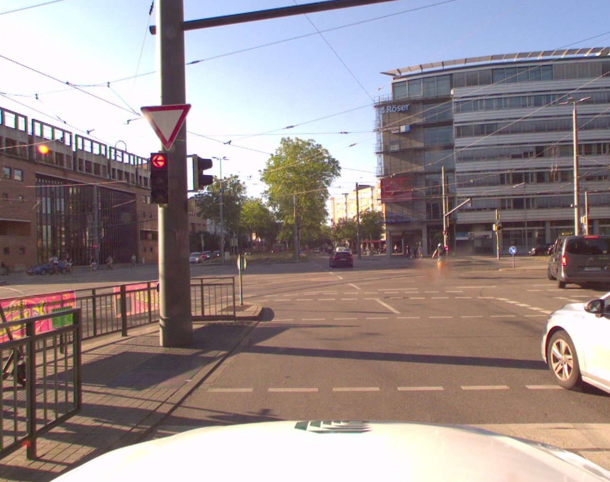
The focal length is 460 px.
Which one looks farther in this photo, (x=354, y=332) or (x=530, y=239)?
(x=530, y=239)

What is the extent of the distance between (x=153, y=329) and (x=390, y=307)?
576cm

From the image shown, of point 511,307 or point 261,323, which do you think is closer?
point 261,323

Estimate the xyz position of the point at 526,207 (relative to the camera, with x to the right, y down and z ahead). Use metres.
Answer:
(28.35, -4.18, 57.30)

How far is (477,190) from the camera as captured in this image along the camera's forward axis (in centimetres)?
5861

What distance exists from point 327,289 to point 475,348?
1124cm

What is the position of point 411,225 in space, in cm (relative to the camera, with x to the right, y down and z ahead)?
(1484, -207, 6271)

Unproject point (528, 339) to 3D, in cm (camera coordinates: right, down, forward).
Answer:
(367, 160, 732)

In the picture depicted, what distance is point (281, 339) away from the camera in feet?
25.9

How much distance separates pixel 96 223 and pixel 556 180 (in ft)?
198

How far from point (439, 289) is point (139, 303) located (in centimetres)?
1089

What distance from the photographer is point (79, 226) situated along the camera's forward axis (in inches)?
2669

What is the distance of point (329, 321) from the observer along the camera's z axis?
9654 millimetres

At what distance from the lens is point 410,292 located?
1533cm

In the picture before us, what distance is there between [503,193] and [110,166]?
62.7 meters

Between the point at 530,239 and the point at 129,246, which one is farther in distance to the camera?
the point at 129,246

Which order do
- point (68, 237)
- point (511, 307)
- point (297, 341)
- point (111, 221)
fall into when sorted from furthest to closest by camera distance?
point (111, 221) > point (68, 237) > point (511, 307) > point (297, 341)

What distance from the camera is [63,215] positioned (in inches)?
2594

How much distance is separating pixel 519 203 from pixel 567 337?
6487 cm

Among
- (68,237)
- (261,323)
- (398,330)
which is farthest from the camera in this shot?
(68,237)

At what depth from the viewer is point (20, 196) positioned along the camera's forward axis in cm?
6040

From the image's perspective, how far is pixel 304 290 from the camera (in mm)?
17541

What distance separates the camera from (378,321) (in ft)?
31.2
